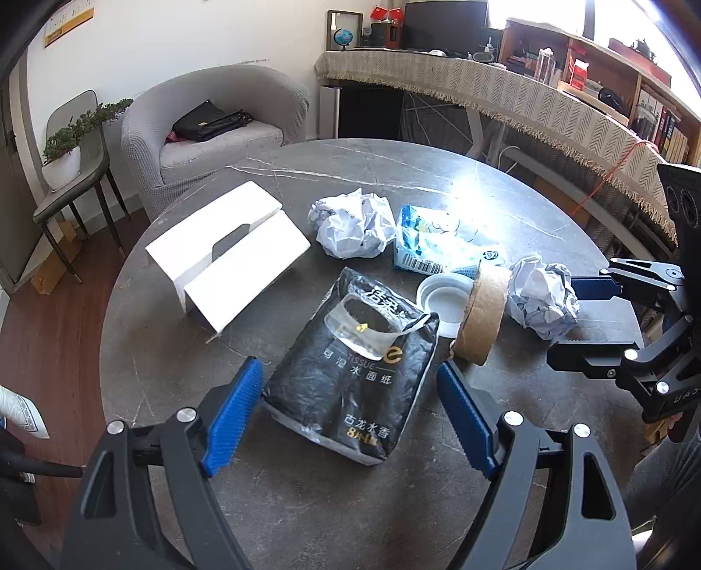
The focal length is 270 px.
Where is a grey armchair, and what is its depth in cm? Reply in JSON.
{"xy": [228, 109], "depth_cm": 97.5}
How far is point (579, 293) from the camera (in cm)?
14.2
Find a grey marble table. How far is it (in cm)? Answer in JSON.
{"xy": [350, 175], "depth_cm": 25.9}
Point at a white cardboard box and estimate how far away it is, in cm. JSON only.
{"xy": [228, 250], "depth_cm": 12.3}
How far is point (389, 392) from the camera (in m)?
0.096
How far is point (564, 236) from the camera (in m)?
0.223
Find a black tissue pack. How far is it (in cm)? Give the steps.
Location: (350, 368)
Edge pixels: (299, 334), (416, 404)
Size in the image = sqrt((416 - 299)^2 + (404 - 334)^2) = 136 px
Physical size ≈ 5.5 cm
Distance from the camera = focal length * physical size / size in the image = 270 * 5.5 / 136 = 10.9 cm
